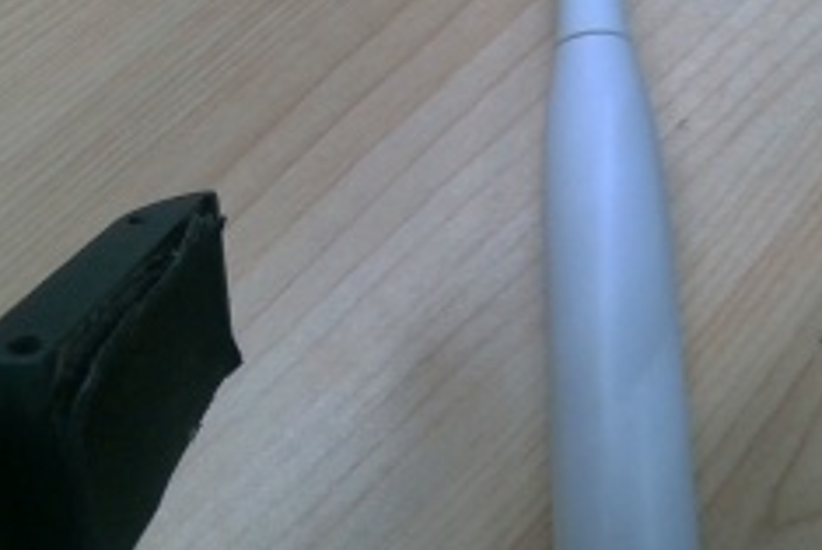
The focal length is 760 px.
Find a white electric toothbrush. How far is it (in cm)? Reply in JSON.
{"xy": [610, 327], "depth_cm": 13.8}
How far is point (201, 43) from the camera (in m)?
0.187
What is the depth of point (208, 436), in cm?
16.1
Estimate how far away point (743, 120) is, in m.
0.162
